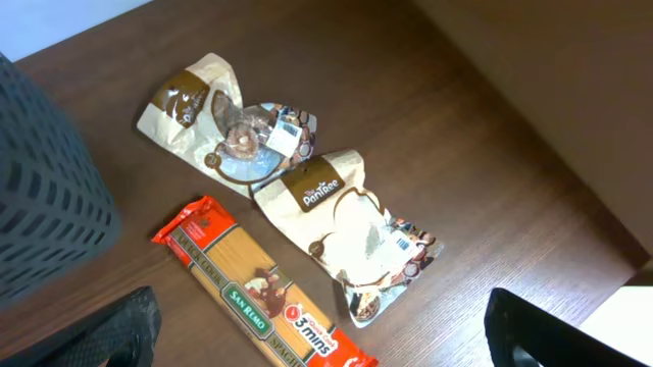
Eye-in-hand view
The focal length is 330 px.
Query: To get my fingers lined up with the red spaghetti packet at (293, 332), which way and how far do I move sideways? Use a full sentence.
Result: In the left-right direction, the red spaghetti packet at (293, 332) is displaced from the claw by 38 mm to the left.
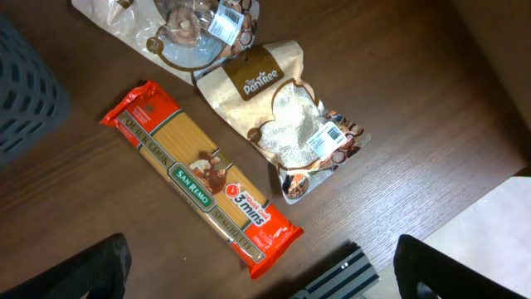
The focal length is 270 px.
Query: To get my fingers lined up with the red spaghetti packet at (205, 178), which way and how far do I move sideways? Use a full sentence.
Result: In the left-right direction, the red spaghetti packet at (205, 178) is displaced from the claw by 81 mm to the left.
